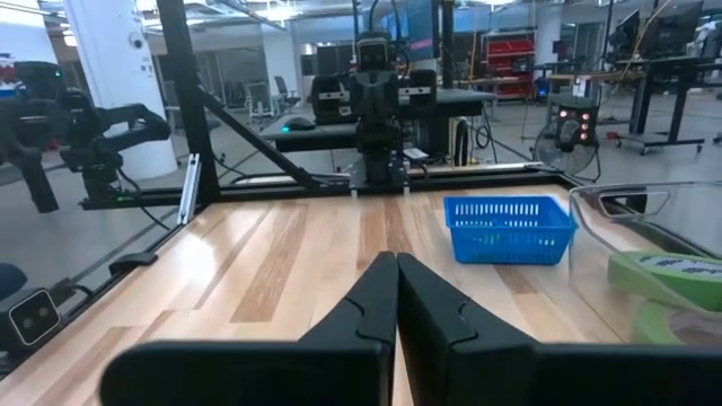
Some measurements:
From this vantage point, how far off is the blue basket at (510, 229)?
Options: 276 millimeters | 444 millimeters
444 millimeters

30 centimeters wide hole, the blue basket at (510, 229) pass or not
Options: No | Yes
Yes

